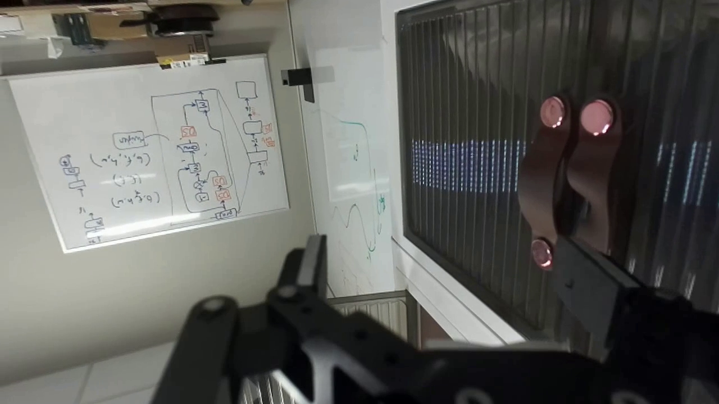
In this photo, does the brown strap handle near (600,171) lie less than 70 mm from the point the shot was taken from? No
What depth would a depth sensor at the camera report for the spot at (148,62)? A rough figure will do. 2246 mm
Estimate the camera's range to the spot at (376,166). A rough figure will do. 1425 mm
What's the z-distance of the spot at (403,237) from the camera? A rough figure will do. 406 mm
Which sits in front relative to the camera, the spot at (444,285) or the spot at (628,166)? The spot at (628,166)
is the spot at (474,89) further away than 100 mm from cam Yes
Please report the distance between the lens and the spot at (43,168). A rough figure will do. 2201 mm
how far apart the brown strap handle near (600,171) and the spot at (444,285)
A rough figure will do. 190 mm
